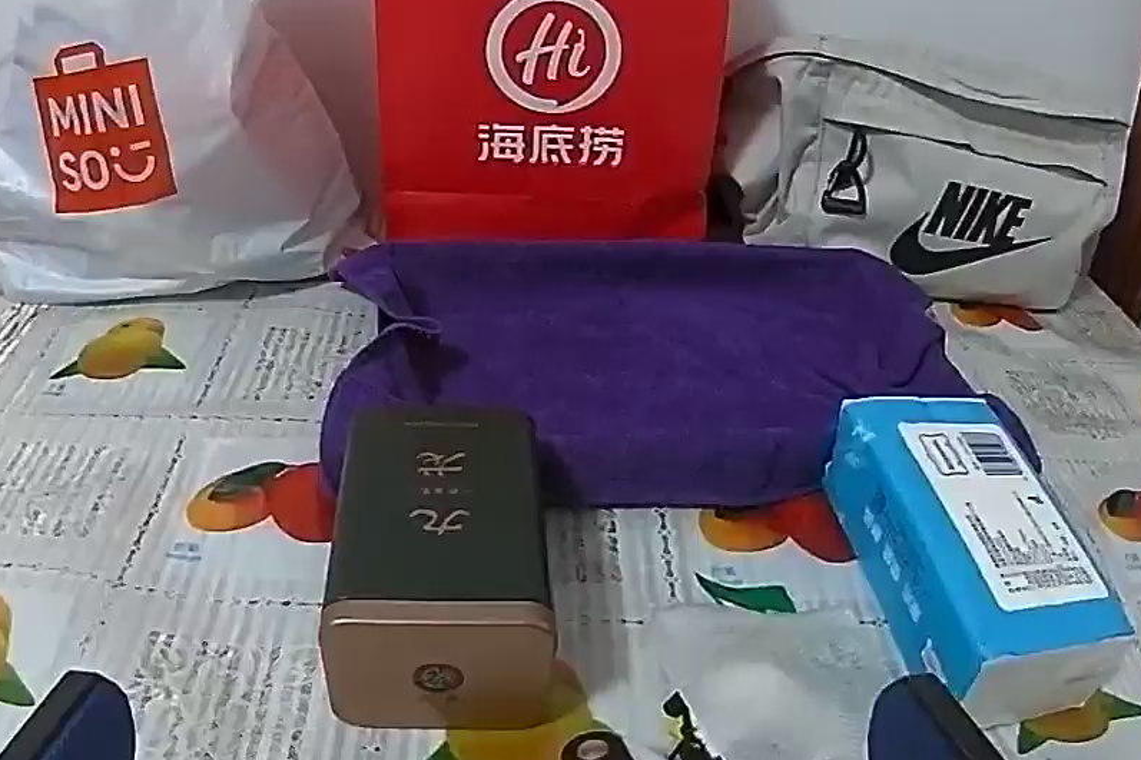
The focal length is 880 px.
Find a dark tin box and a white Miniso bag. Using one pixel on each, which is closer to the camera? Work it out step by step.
Dark tin box: pixel (441, 567), depth ≈ 30.1 cm
White Miniso bag: pixel (119, 66), depth ≈ 43.2 cm
Compare the depths: 30.1 < 43.2
Closer to the camera: dark tin box
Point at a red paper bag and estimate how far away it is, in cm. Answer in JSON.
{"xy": [556, 52], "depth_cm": 52.3}
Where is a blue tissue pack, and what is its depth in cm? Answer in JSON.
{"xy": [978, 553], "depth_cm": 31.8}
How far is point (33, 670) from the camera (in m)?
0.32
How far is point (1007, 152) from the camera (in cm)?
55.8
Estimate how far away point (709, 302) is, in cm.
56.9
